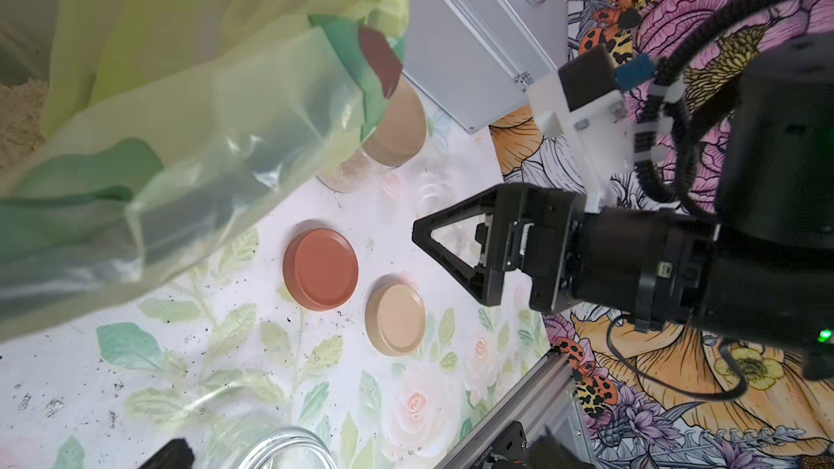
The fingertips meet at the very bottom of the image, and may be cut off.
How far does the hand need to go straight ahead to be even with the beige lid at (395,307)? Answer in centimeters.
About 28.6 centimeters.
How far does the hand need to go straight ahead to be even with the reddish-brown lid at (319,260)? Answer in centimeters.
About 26.5 centimeters.
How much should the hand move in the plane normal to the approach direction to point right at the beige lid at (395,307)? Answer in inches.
Right: 1.4 inches and down: 5.7 inches.
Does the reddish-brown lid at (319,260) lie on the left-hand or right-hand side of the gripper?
Left.
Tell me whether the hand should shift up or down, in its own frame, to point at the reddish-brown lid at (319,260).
Down.
